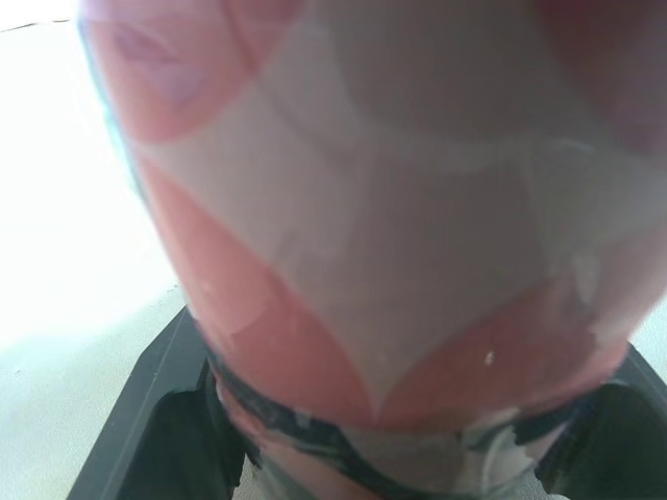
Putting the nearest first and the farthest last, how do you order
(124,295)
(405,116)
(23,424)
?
(405,116)
(23,424)
(124,295)

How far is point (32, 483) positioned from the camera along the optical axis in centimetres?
8.5

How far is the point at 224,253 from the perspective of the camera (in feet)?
0.186

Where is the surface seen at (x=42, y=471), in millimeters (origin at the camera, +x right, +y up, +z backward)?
(-62, -47, -86)

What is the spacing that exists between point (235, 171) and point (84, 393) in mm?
83

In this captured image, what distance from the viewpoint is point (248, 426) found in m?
0.062

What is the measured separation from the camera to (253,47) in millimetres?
46

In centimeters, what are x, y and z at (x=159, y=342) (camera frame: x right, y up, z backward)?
(-3.0, -1.6, -7.1)

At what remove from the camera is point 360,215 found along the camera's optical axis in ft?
0.160

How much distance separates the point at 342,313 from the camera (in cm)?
5.3

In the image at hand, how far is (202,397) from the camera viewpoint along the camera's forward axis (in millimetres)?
62

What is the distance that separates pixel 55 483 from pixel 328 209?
3.38 inches

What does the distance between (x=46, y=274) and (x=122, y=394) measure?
0.316ft

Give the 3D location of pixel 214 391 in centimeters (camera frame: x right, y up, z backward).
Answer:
(-1.9, -2.2, -6.4)

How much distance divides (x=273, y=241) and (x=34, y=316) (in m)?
0.107

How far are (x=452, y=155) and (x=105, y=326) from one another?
0.110 metres

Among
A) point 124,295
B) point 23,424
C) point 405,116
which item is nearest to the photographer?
point 405,116

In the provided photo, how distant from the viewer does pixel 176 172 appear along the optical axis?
0.057 meters

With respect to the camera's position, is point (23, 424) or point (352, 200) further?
point (23, 424)

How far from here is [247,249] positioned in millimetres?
55

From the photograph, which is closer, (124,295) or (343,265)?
(343,265)

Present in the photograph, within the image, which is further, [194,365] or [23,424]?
[23,424]
